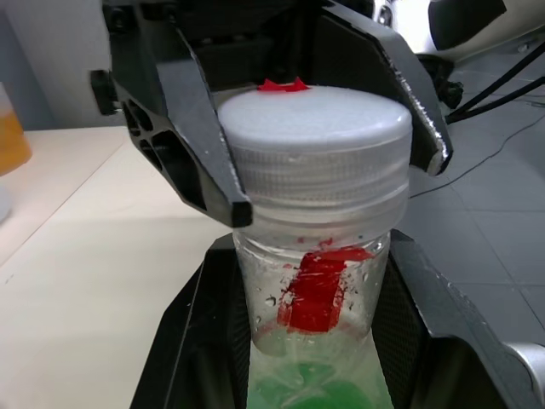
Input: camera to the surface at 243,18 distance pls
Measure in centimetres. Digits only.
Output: 9.5
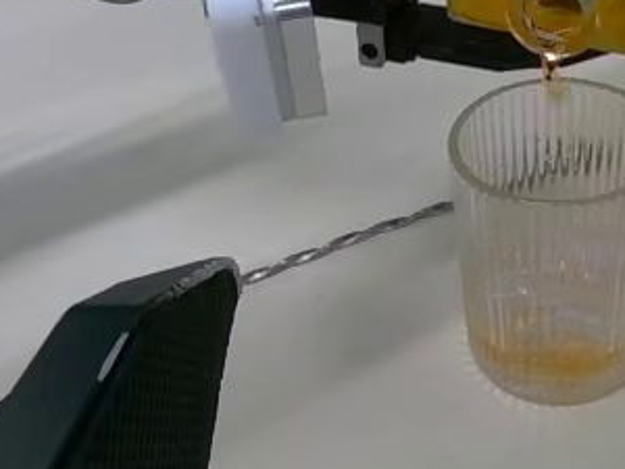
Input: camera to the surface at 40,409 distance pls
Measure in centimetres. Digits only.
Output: 6.9
